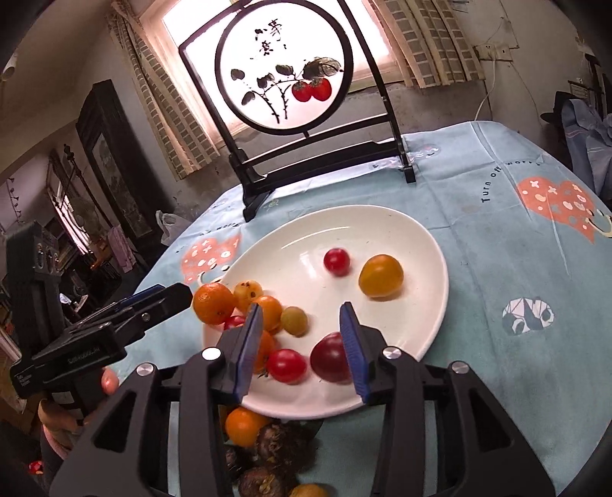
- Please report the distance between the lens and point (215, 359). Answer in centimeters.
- roughly 7.3 cm
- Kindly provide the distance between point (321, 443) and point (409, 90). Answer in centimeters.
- roughly 111.5 cm
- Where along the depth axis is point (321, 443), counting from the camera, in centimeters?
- roughly 13.2 cm
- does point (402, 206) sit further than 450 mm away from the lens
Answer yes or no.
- no
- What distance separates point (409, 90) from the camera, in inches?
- roughly 29.5 in
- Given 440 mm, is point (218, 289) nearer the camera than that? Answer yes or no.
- yes
